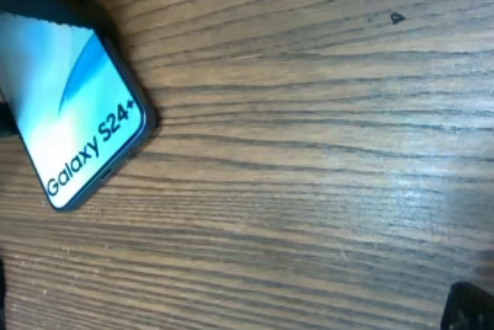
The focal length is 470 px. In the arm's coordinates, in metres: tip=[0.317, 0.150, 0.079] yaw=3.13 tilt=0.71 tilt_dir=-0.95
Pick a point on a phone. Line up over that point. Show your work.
Phone: at (70, 89)
Spot straight below the gripper: (327, 254)
Gap right in the image ≈ -0.123 m
Gap up in the image ≈ 0.072 m
Image right, in the arm's axes = (cos(yaw), sin(yaw)) = (cos(3.13), sin(3.13)) = (-1.000, 0.012)
Image up, in the arm's axes = (-sin(yaw), cos(yaw)) = (-0.012, -1.000)
Move = gap right · image right + gap up · image up = -0.123 · (-1.000, 0.012) + 0.072 · (-0.012, -1.000) = (0.122, -0.073) m
New position = tip + move = (0.317, 0.150) + (0.122, -0.073) = (0.439, 0.077) m
Distance to move = √(0.122² + (-0.073)²) = 0.142 m
Lined up already (within 0.02 m)? 0.142 ≥ 0.02, so no
